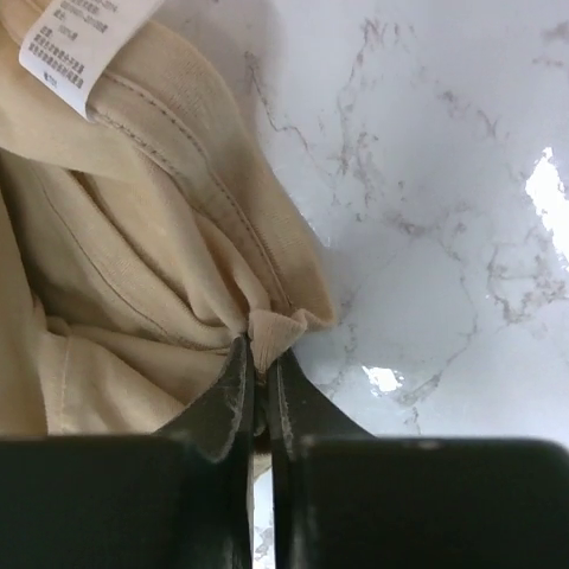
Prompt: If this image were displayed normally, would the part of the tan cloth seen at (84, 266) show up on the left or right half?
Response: left

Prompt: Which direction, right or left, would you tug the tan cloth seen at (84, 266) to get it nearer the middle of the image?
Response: right

